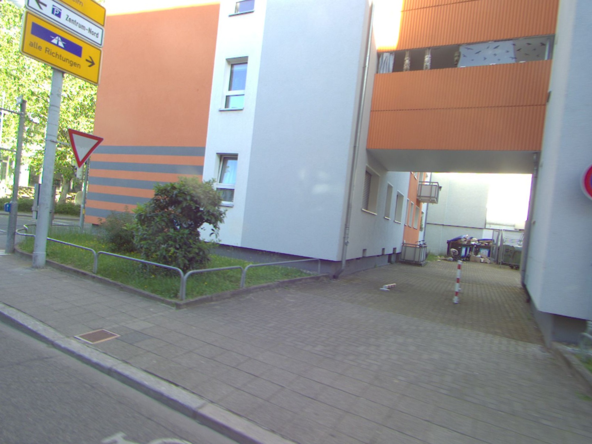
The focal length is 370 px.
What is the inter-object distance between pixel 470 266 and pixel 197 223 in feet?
66.9

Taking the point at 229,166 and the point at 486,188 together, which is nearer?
the point at 229,166

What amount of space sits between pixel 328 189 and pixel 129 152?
24.7 ft

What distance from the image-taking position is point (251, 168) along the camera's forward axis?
1057 centimetres

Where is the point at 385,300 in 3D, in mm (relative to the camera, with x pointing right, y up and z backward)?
(1841, -1574, -7590)

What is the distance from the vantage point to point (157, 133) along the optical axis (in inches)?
480

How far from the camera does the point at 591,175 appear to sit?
16.1 feet

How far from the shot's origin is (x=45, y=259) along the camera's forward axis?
7186 millimetres

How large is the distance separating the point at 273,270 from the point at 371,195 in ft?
19.8

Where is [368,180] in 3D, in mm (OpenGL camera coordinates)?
(2511, 1394, -12887)

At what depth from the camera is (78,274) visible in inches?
261

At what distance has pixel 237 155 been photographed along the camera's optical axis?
1105 cm

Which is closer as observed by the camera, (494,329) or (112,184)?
(494,329)

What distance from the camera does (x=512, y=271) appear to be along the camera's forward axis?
22463 millimetres

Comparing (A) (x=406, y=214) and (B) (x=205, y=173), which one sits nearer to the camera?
(B) (x=205, y=173)

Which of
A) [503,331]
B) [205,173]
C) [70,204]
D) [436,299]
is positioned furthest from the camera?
[70,204]

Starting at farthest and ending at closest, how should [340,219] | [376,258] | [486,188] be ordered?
[486,188] → [376,258] → [340,219]

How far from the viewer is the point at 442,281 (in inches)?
483

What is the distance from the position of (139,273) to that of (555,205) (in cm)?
669

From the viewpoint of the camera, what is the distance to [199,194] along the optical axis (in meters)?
6.50

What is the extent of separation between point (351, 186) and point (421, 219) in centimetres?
1903

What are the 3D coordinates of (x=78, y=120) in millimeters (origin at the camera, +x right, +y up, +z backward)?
(-18555, 8347, -30503)

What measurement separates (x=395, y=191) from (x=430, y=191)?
25.9 feet
